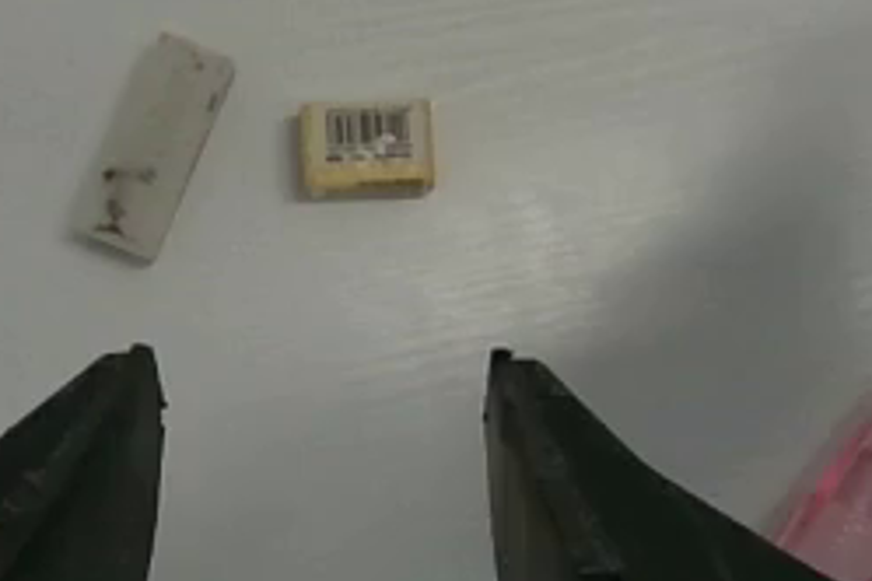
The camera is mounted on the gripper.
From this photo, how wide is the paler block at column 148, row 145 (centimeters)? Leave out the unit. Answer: 2.3
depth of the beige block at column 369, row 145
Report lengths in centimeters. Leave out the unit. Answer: 33.5
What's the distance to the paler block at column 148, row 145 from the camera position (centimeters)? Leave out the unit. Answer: 33.2
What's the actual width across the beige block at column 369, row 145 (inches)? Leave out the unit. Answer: 0.9
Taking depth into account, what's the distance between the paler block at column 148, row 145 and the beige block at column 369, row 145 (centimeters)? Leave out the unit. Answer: 5.3
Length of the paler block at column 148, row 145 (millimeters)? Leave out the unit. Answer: 55
